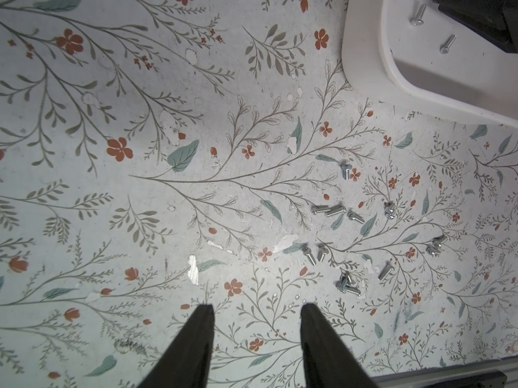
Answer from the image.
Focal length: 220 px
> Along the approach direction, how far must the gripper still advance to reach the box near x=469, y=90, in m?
0.227 m
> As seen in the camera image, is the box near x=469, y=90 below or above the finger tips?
above
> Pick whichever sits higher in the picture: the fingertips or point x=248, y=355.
the fingertips
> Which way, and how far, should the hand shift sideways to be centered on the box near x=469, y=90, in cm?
25.4 cm right
